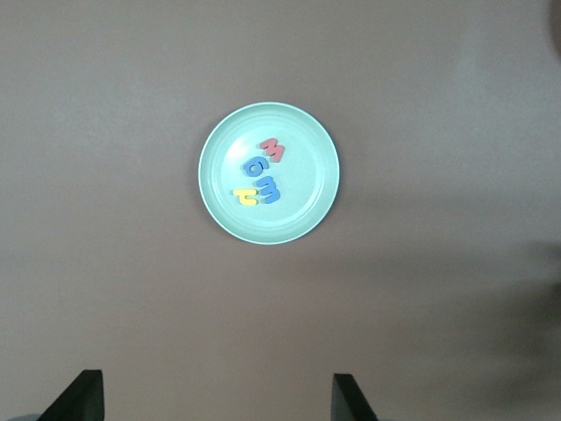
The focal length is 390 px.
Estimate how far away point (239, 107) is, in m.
0.56
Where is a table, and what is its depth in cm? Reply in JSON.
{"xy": [218, 388], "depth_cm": 65.4}
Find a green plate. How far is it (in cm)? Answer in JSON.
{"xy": [221, 202], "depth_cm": 58.0}
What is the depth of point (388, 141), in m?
0.56
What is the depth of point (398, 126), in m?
0.55
